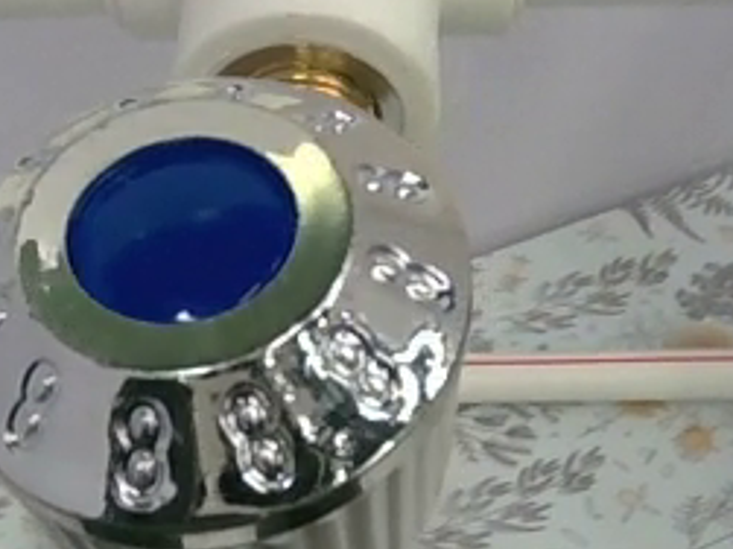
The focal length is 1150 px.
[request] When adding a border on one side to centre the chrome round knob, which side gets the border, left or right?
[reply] left
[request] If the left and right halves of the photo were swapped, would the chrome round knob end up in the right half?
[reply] yes
